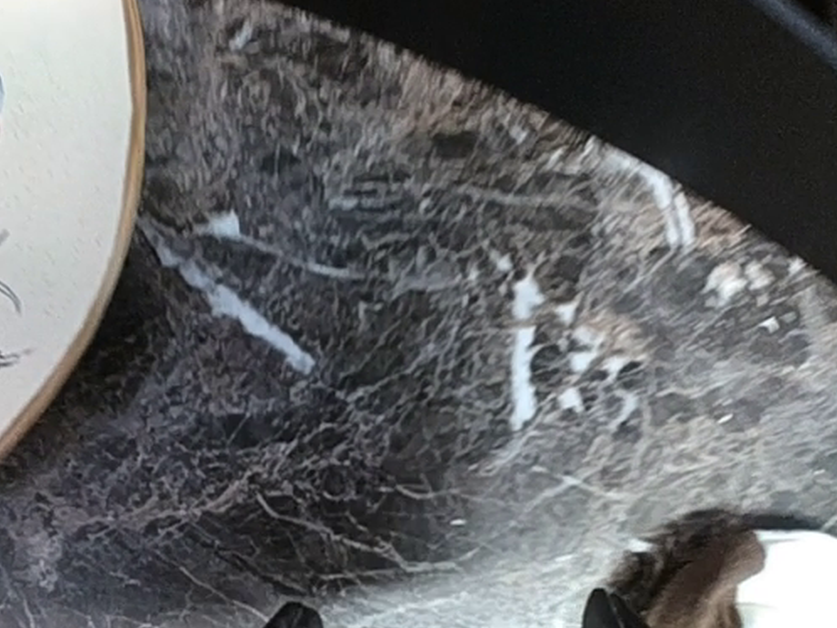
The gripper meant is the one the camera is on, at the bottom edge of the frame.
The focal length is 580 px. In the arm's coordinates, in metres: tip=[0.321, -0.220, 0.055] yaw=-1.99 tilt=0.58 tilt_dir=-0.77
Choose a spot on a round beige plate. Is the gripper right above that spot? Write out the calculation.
Round beige plate: at (0, 167)
Spot straight below the gripper: (409, 552)
Offset right in the picture ≈ -0.107 m
Offset up in the picture ≈ 0.096 m
Picture right, in the arm's axes = (cos(yaw), sin(yaw)) = (cos(-1.99), sin(-1.99)) = (-0.407, -0.913)
Picture up, in the arm's axes = (-sin(yaw), cos(yaw)) = (0.913, -0.407)
Move = offset right × picture right + offset up × picture up = -0.107 × (-0.407, -0.913) + 0.096 × (0.913, -0.407) = (0.131, 0.059) m
New position = tip + move = (0.321, -0.220) + (0.131, 0.059) = (0.452, -0.161) m
Distance to move = √(0.131² + 0.059²) = 0.144 m
Lined up (within 0.02 m)? 0.144 ≥ 0.02, so no
